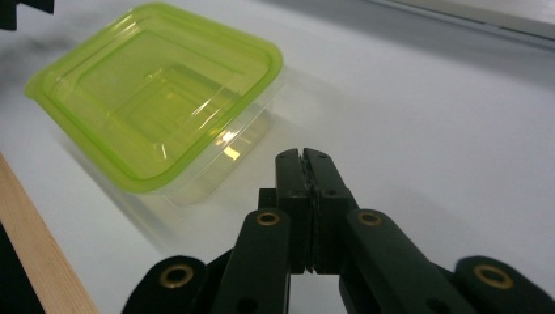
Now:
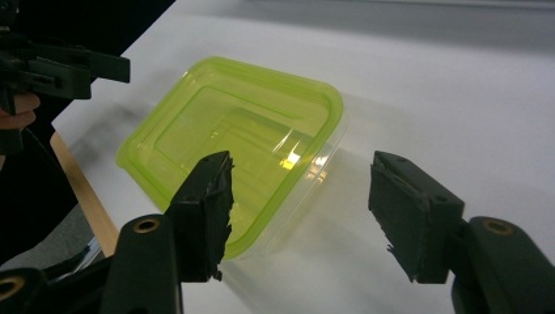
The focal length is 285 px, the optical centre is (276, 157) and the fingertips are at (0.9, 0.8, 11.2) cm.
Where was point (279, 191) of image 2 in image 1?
[199, 142]
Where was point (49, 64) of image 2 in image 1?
out of view
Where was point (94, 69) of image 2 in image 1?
out of view
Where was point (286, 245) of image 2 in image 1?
[209, 197]
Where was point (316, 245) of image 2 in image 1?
[238, 198]
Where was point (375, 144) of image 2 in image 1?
[306, 115]
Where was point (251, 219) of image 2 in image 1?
[171, 165]
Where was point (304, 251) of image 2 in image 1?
[225, 203]
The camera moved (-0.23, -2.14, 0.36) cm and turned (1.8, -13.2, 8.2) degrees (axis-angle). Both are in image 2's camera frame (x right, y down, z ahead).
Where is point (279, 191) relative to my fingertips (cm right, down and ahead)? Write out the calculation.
Match in image 1: (199, 142)
Lens distortion: small
Without the rotation = (199, 142) rotated by (-1.8, 13.2, -8.2) degrees = (266, 157)
Shift in y = 157 - 191 = -34 px
Pixels from centre = 157 - 157 = 0 px
Depth = (focal length * move down - pixels from centre * move ahead) / shift = (285 * (-2.14) - 0 * 0.36) / (-34) = (-609.9 - 0) / (-34) = -609.9 / (-34) = 17.9 cm
Right of the camera = (x - centre x) * depth / focal length = (279 - 276) * 17.9 / 285 = 0.2 cm
Down from the camera = (y - centre y) * depth / focal length = (191 - 157) * 17.9 / 285 = 2.1 cm
From the fingertips = (right, down, depth) - fingertips = (0.2, 2.1, 17.9) - (0.9, 0.8, 11.2) = (-0.7, 1.3, 6.7) cm
Between the fingers? no
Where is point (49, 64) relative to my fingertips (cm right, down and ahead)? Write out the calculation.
Match in image 1: out of view, so can't triangulate
Depth by eye: about 22.5 cm
Right of the camera: about -18.1 cm
Down from the camera: about -7.4 cm
From the fingertips = (right, down, depth) - fingertips = (-18.1, -7.4, 22.5) - (0.9, 0.8, 11.2) = (-19.0, -8.2, 11.3) cm
Between the fingers? no
